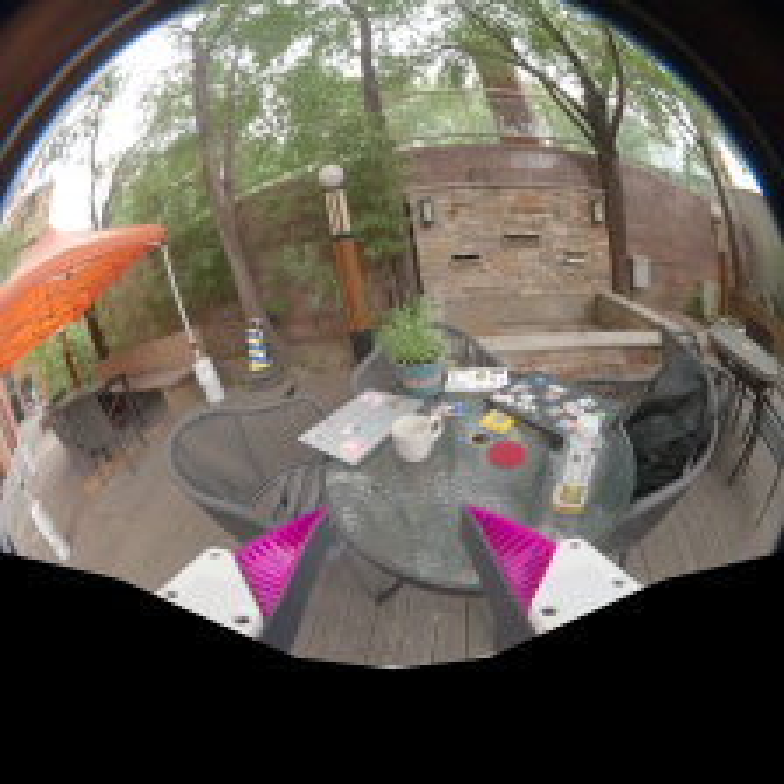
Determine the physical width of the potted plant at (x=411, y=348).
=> 0.17 m, roughly.
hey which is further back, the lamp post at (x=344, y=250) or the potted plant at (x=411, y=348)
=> The lamp post is farther.
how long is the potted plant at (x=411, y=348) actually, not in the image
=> around 0.30 m
